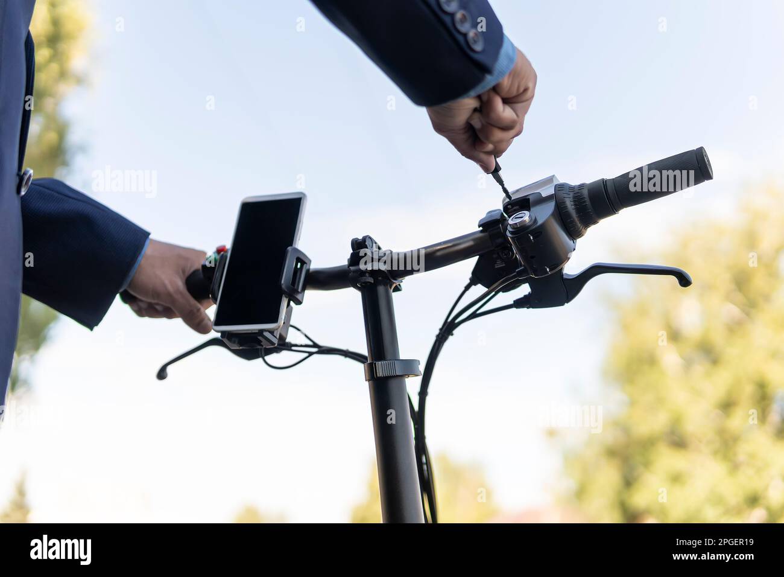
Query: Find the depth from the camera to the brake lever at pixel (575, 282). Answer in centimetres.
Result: 74.7
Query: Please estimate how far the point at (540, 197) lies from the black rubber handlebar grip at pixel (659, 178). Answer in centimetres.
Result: 10.5
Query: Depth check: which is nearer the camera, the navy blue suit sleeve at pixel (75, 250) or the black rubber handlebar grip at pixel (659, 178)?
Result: black rubber handlebar grip
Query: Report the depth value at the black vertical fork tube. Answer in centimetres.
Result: 74.1
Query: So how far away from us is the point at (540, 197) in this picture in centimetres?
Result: 72.7
